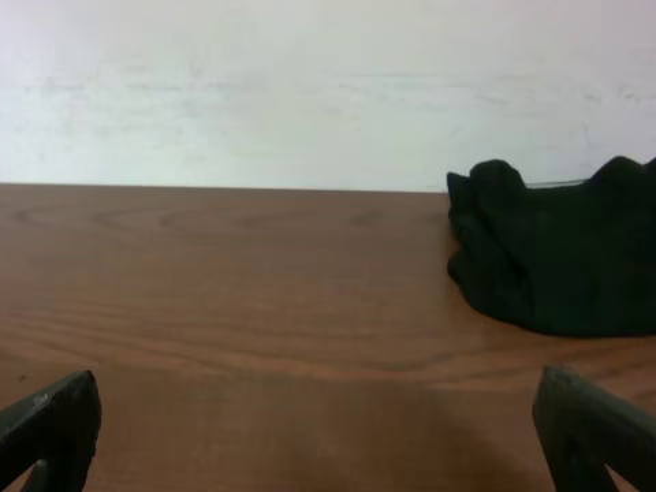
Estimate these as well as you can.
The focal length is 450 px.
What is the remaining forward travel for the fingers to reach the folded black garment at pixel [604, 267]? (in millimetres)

approx. 267 millimetres

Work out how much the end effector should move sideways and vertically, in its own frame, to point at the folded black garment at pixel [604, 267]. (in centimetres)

25.0 centimetres right and 10.5 centimetres down

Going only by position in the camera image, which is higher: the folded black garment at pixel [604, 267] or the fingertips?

the folded black garment at pixel [604, 267]

